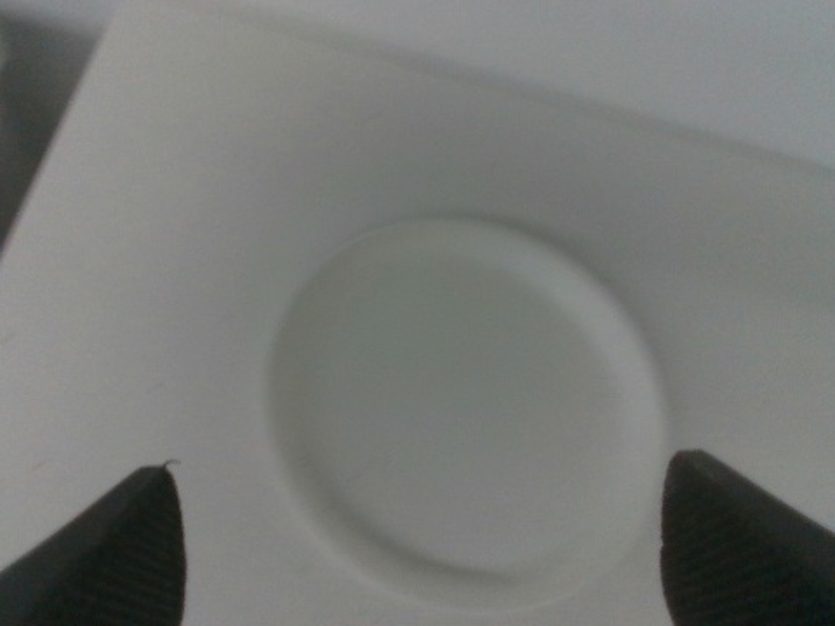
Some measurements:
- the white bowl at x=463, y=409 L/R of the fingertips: Right.
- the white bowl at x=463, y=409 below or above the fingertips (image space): Above.
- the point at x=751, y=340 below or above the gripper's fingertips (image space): Above.
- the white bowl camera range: 39.2cm.
